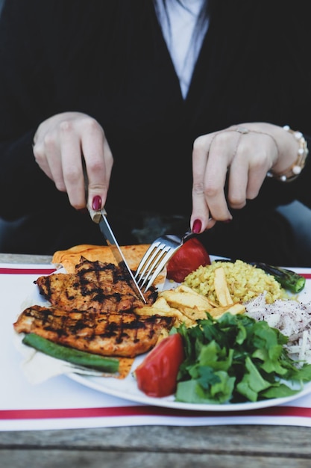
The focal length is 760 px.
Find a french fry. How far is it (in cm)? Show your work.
Pixel: (221, 288)
Endpoints: (218, 268), (226, 305)
Apparent size = sqrt((226 - 218)^2 + (305 - 268)^2) = 38 px
True size ≈ 3.7 cm
Depth = focal length * true size / apparent size = 760 * 3.7 / 38 = 74.0 cm
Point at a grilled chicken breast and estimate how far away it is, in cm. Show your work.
Pixel: (94, 312)
Endpoints: (27, 308), (170, 326)
Apparent size = sqrt((170 - 27)^2 + (326 - 308)^2) = 144 px
True size ≈ 12.8 cm
Depth = focal length * true size / apparent size = 760 * 12.8 / 144 = 67.6 cm
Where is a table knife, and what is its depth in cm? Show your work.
Pixel: (115, 247)
Endpoints: (89, 208), (145, 303)
Apparent size = sqrt((145 - 89)^2 + (303 - 208)^2) = 110 px
True size ≈ 11.2 cm
Depth = focal length * true size / apparent size = 760 * 11.2 / 110 = 77.4 cm
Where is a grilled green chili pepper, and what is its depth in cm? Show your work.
Pixel: (71, 354)
Endpoints: (22, 339), (118, 368)
Apparent size = sqrt((118 - 22)^2 + (368 - 339)^2) = 100 px
True size ≈ 8.0 cm
Depth = focal length * true size / apparent size = 760 * 8.0 / 100 = 60.8 cm
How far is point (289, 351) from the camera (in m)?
0.66
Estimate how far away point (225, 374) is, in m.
0.58
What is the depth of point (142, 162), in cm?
99.4
